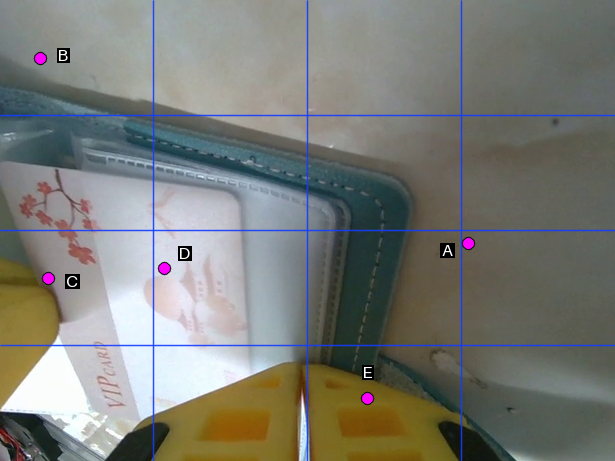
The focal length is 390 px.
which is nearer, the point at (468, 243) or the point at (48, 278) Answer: The point at (468, 243).
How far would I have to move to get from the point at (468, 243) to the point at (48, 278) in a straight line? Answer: 9.5 cm.
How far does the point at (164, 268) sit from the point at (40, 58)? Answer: 5.4 cm.
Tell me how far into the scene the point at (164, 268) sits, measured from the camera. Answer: 8.6 cm.
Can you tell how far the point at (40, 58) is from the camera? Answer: 8.5 cm.
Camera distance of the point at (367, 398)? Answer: 7.1 cm.
